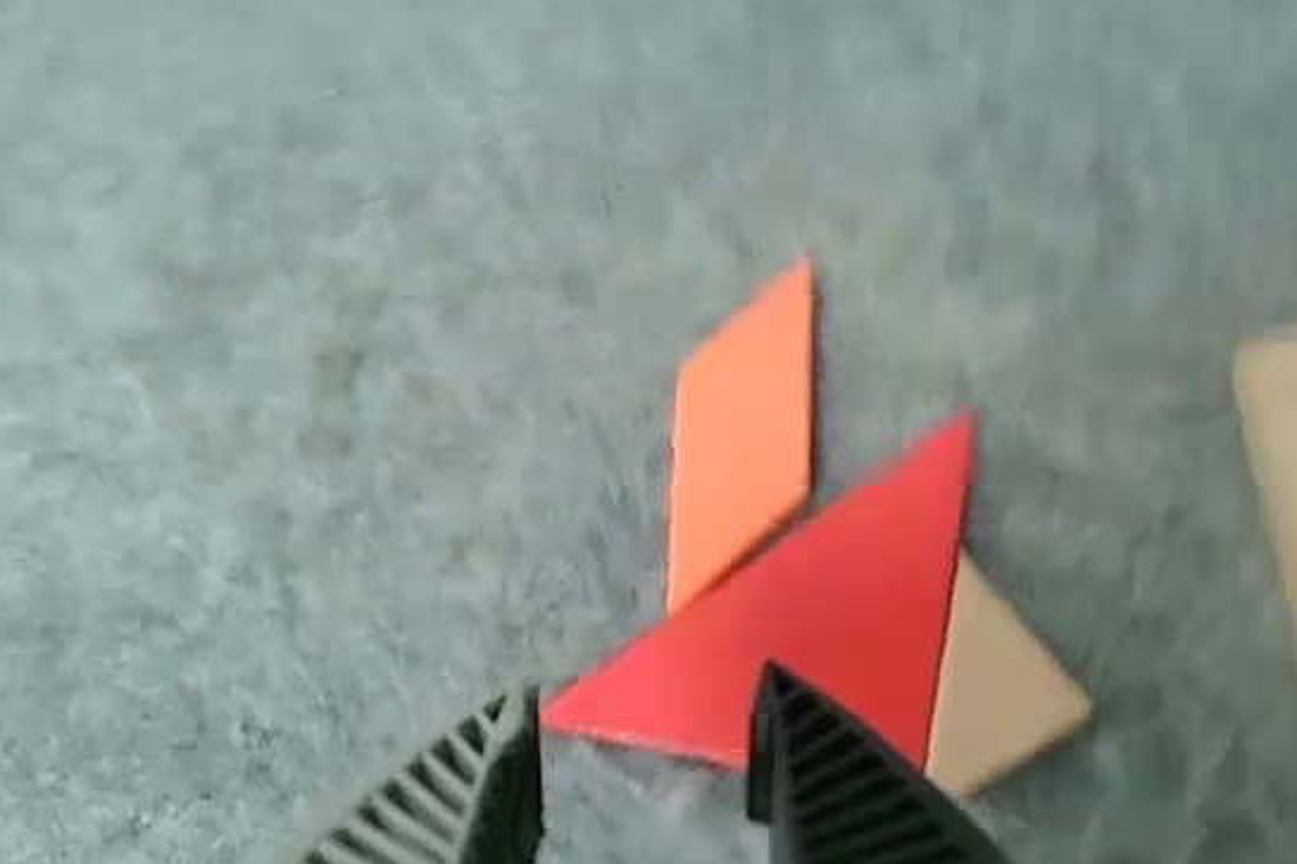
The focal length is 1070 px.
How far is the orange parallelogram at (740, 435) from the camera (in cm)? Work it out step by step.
Physical size ≈ 2.5 cm
Endpoints: (673, 433), (816, 438)
Size in the image = √((816 - 673)² + (438 - 433)²) = 143 px
Distance = focal length · physical size / size in the image = 1070 · 2.5 / 143 = 18.7 cm
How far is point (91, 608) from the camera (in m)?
0.213
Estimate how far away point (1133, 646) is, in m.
0.167
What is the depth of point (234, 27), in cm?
23.8
